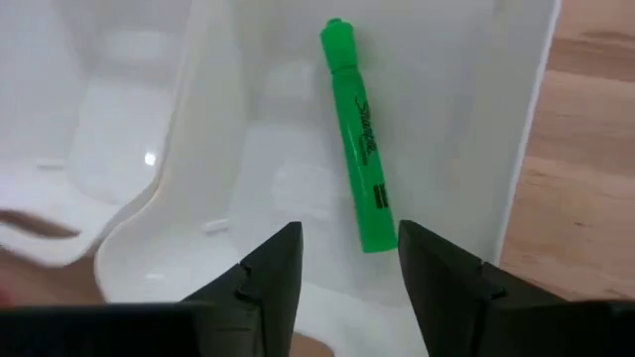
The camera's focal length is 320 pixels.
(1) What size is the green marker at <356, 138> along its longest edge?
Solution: 4.9 inches
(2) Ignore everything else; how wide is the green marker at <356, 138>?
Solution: 0.6 inches
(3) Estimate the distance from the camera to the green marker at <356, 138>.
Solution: 6.6 inches
